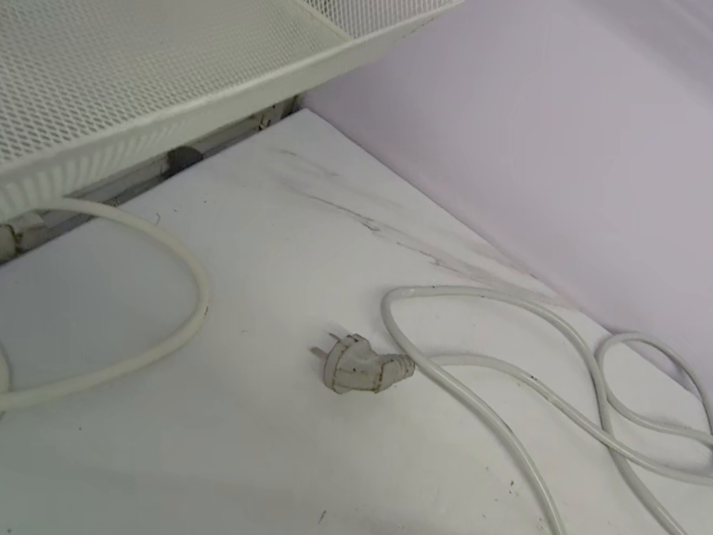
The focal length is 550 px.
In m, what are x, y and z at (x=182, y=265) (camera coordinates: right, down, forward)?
(-0.102, 0.001, 0.366)

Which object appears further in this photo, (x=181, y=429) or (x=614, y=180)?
(x=614, y=180)

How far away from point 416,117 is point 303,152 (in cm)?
11.8

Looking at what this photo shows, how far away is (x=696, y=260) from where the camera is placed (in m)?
0.464

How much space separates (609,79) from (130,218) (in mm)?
373

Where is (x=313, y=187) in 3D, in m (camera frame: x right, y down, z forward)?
(-0.031, -0.059, 0.473)

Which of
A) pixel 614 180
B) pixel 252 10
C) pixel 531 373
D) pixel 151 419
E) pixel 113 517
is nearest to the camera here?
pixel 113 517

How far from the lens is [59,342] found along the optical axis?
30.6 centimetres

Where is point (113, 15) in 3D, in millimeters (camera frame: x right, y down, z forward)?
(-103, -102, 280)

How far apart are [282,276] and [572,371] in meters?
0.245

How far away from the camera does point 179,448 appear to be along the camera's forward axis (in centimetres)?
28.8

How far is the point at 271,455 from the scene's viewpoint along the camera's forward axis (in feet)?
0.983

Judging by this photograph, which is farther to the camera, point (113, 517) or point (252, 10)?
point (252, 10)

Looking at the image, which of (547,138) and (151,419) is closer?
(151,419)

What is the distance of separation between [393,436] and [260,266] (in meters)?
0.141

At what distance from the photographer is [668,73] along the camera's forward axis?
420 millimetres

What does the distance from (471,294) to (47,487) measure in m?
0.306

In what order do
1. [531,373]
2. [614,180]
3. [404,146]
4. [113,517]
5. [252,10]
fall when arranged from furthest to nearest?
[404,146]
[614,180]
[531,373]
[252,10]
[113,517]

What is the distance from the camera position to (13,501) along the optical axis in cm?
25.1

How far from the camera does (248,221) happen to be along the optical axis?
0.416 metres

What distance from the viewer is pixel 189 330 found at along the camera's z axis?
33.0 centimetres

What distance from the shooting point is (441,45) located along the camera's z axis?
19.84 inches

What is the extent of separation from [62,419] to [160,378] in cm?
4.6
